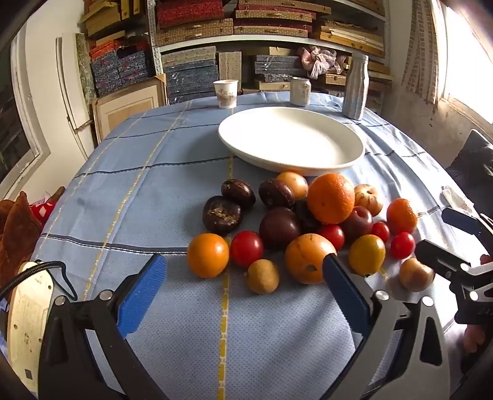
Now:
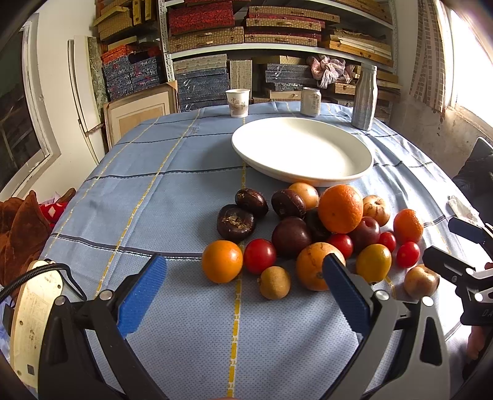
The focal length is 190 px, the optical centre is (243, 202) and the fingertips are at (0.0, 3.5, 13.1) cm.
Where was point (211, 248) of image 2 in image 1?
[196, 242]
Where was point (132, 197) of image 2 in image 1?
[119, 192]
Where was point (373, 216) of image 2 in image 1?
[366, 205]
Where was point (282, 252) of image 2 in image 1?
[270, 244]
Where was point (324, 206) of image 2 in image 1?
[314, 195]
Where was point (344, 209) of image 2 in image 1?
[334, 199]
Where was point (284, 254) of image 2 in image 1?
[272, 247]
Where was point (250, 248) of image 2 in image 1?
[237, 240]
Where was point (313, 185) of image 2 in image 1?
[302, 174]
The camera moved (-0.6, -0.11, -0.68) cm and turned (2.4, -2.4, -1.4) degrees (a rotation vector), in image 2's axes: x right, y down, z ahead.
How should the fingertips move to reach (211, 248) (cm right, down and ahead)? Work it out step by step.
Match in image 1: (196, 242)
Lens distortion: small
With the camera's turn undone = (196, 242) rotated by (-2.4, 2.4, 1.4) degrees = (203, 249)
Disparity in x = 203 - 211 = -8 px, too small to triangulate
Depth ≈ 15.7 cm
Right of the camera = (x - centre x) · depth / focal length = (211 - 243) · 15.7 / 190 = -2.6 cm
Down from the camera = (y - centre y) · depth / focal length = (248 - 202) · 15.7 / 190 = 3.8 cm
From the fingertips = (right, down, depth) - fingertips = (-2.6, 3.8, 15.7) - (0.0, 3.5, 13.1) = (-2.6, 0.3, 2.6) cm
Is that point where the fingertips would close? no
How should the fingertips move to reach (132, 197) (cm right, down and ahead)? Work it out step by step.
Match in image 1: (119, 192)
Lens distortion: too large to triangulate
Depth ≈ 26.9 cm
Right of the camera ≈ -18.0 cm
Down from the camera ≈ -0.9 cm
From the fingertips = (right, down, depth) - fingertips = (-18.0, -0.9, 26.9) - (0.0, 3.5, 13.1) = (-18.0, -4.4, 13.8) cm
Is that point where the fingertips would close? no
